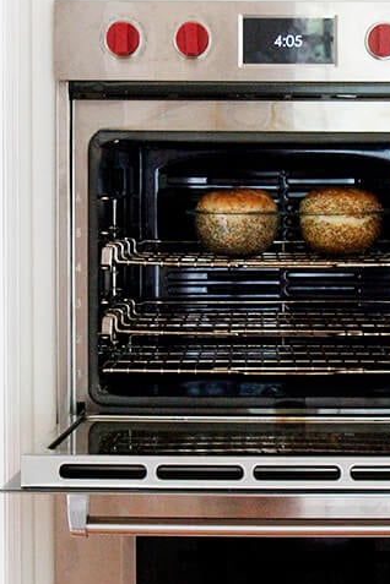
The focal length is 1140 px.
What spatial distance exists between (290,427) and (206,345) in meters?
0.20

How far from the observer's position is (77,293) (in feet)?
5.39

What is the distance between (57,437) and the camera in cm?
146

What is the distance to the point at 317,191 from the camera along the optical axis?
5.54 feet

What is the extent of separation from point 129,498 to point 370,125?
2.06ft

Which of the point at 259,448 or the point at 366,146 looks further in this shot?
the point at 366,146

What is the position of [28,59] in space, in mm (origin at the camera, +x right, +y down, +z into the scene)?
(-233, -328, 1621)

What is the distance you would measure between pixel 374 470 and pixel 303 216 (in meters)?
0.46

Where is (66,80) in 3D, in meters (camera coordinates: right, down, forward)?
(-0.18, -0.30, 1.63)

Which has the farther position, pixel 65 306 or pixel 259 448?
pixel 65 306

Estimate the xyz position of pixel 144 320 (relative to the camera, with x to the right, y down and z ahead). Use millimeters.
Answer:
(-74, 41, 1678)

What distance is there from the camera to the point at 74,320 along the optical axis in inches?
64.7

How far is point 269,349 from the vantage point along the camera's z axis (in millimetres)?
1656

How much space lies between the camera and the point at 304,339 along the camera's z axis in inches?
65.1

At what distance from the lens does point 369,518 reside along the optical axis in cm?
156

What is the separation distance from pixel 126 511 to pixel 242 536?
17 centimetres

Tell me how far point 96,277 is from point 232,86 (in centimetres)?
33

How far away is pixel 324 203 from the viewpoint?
164 cm

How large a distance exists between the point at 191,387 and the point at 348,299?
0.27 metres

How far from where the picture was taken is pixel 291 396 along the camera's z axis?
1640 mm
